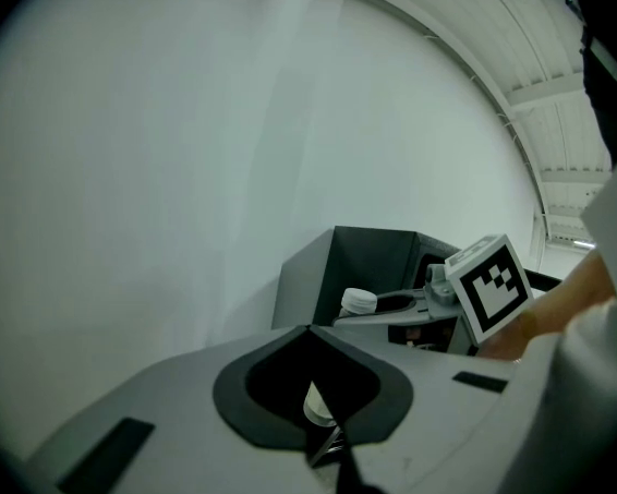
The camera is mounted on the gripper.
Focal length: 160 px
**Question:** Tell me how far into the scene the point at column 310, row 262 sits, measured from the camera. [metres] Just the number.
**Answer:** 0.597

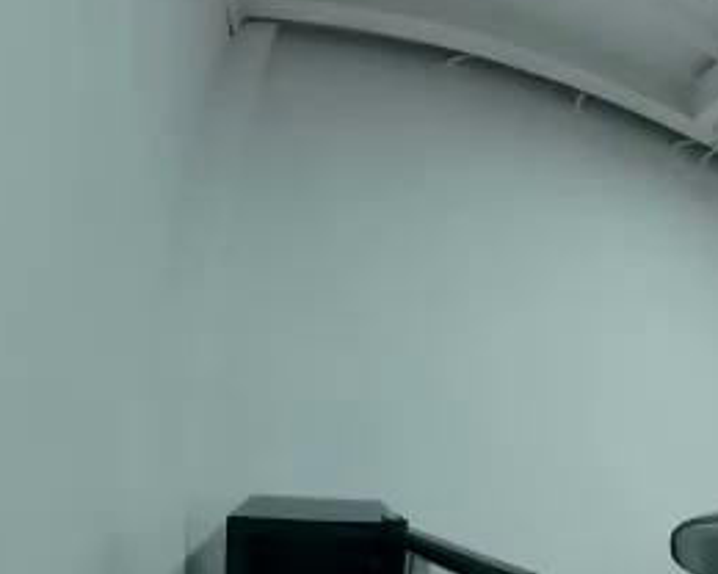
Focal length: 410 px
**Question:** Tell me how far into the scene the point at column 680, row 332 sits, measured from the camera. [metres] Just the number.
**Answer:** 1.363

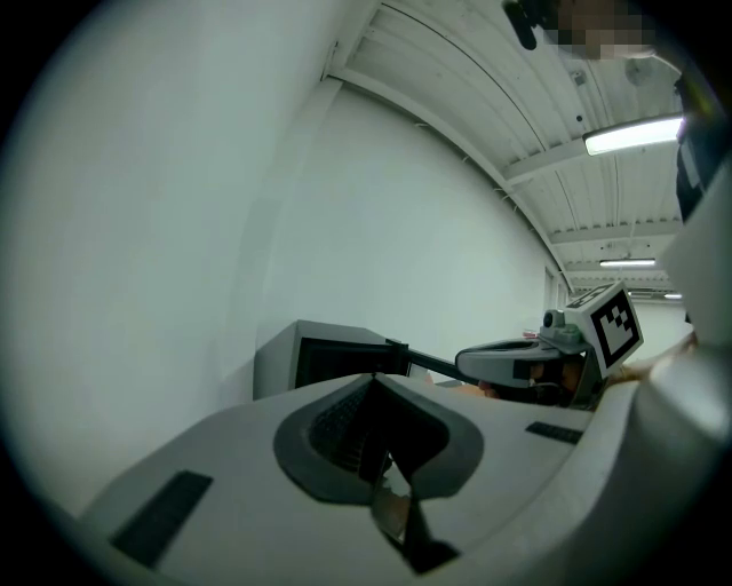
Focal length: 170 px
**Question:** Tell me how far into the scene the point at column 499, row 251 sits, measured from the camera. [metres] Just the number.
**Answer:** 1.547

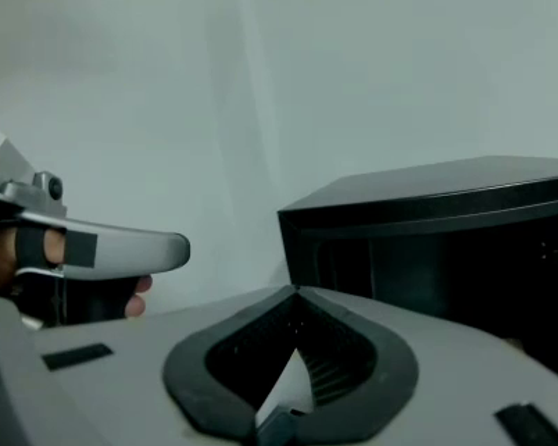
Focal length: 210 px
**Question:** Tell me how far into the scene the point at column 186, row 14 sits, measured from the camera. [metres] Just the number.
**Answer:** 0.419

